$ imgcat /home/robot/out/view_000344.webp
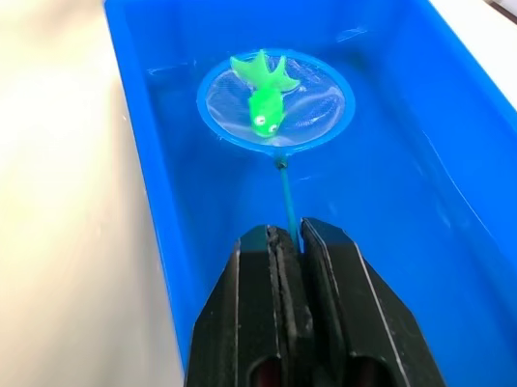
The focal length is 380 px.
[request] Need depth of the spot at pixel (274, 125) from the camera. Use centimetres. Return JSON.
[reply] {"answer_cm": 17.5}
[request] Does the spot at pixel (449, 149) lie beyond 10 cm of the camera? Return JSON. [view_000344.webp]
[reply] {"answer": true}
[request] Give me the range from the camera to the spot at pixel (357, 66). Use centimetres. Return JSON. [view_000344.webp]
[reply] {"answer_cm": 27.7}
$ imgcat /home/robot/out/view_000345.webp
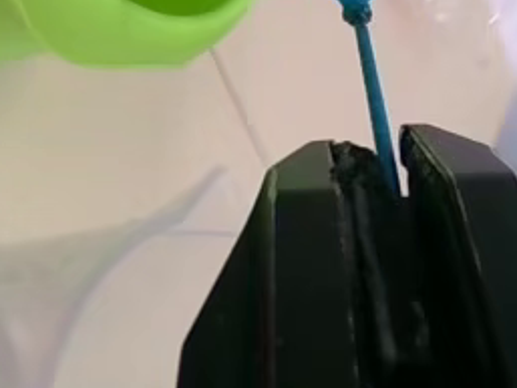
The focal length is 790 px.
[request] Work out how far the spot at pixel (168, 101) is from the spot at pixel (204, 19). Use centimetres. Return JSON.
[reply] {"answer_cm": 14.8}
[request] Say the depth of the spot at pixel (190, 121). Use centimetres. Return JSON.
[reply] {"answer_cm": 35.9}
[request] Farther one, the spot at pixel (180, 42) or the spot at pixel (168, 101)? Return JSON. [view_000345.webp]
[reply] {"answer": "spot at pixel (168, 101)"}
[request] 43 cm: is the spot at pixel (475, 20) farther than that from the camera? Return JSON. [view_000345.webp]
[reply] {"answer": true}
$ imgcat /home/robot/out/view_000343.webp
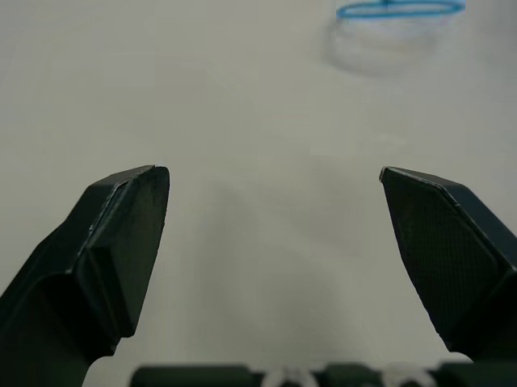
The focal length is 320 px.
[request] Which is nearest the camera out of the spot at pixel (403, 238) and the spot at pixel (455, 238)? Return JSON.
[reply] {"answer": "spot at pixel (455, 238)"}
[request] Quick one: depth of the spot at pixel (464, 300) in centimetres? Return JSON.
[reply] {"answer_cm": 6.2}
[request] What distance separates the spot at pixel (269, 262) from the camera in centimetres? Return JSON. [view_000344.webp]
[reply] {"answer_cm": 7.0}
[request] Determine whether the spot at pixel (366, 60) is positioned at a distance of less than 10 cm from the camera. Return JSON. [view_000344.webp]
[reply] {"answer": false}
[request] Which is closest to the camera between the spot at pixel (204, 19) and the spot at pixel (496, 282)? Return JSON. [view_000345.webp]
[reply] {"answer": "spot at pixel (496, 282)"}
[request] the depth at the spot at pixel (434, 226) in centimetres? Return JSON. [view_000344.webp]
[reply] {"answer_cm": 21.7}
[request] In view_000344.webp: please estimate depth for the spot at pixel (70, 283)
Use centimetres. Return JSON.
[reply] {"answer_cm": 19.6}
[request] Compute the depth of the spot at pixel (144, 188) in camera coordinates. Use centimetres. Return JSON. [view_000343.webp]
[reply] {"answer_cm": 7.4}
